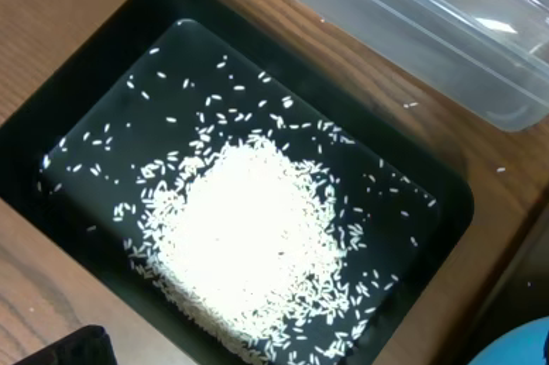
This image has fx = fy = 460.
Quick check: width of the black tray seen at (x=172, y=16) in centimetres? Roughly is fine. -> 28 centimetres.
